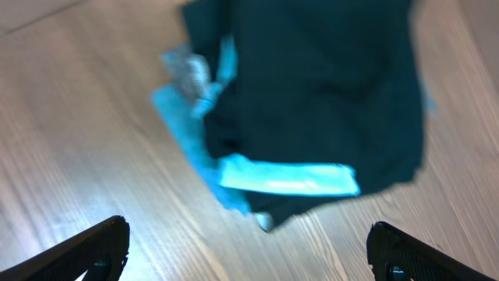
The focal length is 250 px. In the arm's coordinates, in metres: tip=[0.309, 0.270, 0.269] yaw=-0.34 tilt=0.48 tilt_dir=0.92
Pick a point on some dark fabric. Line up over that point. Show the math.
Dark fabric: pixel (320, 104)
Where the gripper would land: (222, 172)
Offset right in the image: about 0.090 m
Offset up in the image: about 0.069 m
Image right, in the arm's axes = (cos(yaw), sin(yaw)) = (cos(-0.34), sin(-0.34)) = (0.943, -0.333)
Image up, in the arm's axes = (-sin(yaw), cos(yaw)) = (0.333, 0.943)
Move = offset right * image right + offset up * image up = 0.090 * (0.943, -0.333) + 0.069 * (0.333, 0.943) = (0.108, 0.035) m
Goal = tip + move = (0.309, 0.270) + (0.108, 0.035) = (0.417, 0.305) m
Distance to move = sqrt(0.108^2 + 0.035^2) = 0.114 m
Already lined up (within 0.02 m)? 0.114 >= 0.02, so no
